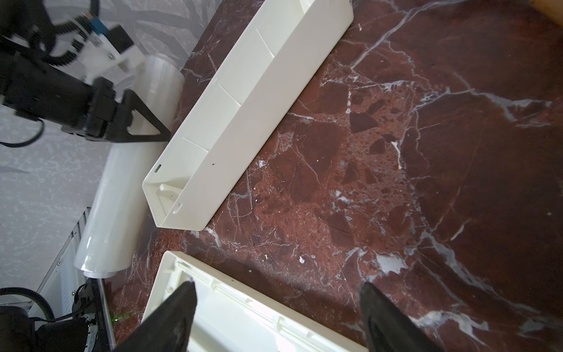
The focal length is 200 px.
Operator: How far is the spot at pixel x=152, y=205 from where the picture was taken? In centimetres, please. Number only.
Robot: 25.6
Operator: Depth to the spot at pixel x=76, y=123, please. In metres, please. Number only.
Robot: 0.238
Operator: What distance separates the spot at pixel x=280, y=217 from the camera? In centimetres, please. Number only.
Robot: 22.7
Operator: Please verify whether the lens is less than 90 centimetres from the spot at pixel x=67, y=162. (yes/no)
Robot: yes
